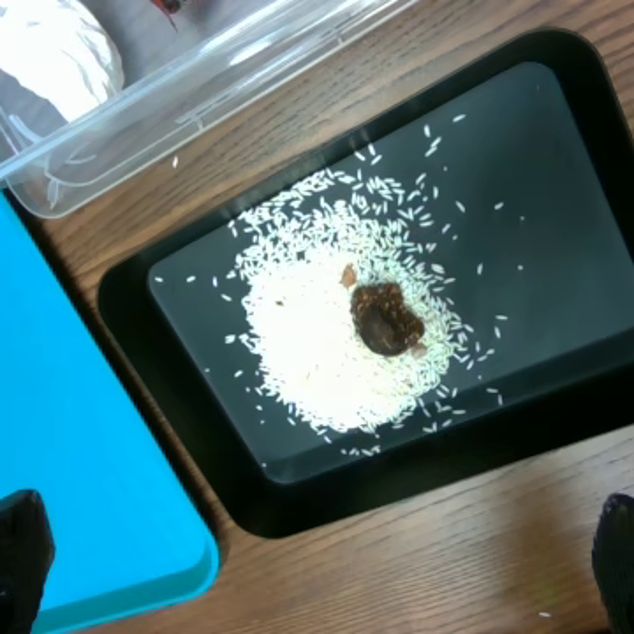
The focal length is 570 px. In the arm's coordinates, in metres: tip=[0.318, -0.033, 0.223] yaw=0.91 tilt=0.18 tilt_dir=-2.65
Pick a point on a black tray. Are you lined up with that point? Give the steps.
Black tray: at (603, 361)
Going straight down, the gripper lands at: (392, 234)
Gap right in the image ≈ 0.117 m
Gap up in the image ≈ -0.065 m
Image right, in the arm's axes = (cos(yaw), sin(yaw)) = (cos(0.91), sin(0.91)) = (0.614, 0.790)
Image up, in the arm's axes = (-sin(yaw), cos(yaw)) = (-0.790, 0.614)
Move = gap right * image right + gap up * image up = 0.117 * (0.614, 0.790) + (-0.065) * (-0.790, 0.614) = (0.123, 0.053) m
New position = tip + move = (0.318, -0.033) + (0.123, 0.053) = (0.441, 0.020) m
Distance to move = sqrt(0.123^2 + 0.053^2) = 0.134 m
Lined up (within 0.02 m)? 0.134 >= 0.02, so no
